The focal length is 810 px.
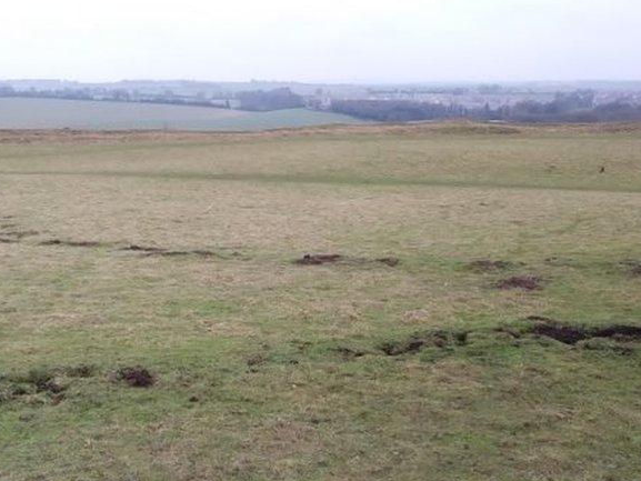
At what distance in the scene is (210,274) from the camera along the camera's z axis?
12109mm

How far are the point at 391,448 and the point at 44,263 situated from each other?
8.25 m

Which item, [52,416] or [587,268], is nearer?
[52,416]

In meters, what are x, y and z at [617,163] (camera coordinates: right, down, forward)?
(9.70, -2.50, 26.89)

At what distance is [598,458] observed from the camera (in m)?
6.13

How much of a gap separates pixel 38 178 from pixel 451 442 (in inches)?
826

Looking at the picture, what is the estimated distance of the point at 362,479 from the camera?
18.8 ft

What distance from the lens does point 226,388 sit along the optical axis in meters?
7.44

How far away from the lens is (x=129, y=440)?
20.7ft

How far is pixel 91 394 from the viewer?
7.23 m

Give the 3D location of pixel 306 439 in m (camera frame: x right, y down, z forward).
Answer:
(-0.11, 1.57, 6.38)

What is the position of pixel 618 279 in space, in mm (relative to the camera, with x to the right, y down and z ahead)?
(4254, 557, 11718)

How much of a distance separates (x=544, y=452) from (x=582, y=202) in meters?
14.2

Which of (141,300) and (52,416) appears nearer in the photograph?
(52,416)

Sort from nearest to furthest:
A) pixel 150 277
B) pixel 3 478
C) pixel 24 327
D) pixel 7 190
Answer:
pixel 3 478, pixel 24 327, pixel 150 277, pixel 7 190

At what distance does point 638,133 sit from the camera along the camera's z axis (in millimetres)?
35765

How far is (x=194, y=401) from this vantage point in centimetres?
713

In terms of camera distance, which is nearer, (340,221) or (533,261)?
(533,261)

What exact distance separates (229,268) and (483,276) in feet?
12.7

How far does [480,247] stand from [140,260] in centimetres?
576

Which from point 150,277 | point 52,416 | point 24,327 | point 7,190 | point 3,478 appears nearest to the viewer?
point 3,478

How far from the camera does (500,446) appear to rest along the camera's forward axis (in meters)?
6.32

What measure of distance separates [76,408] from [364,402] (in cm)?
251
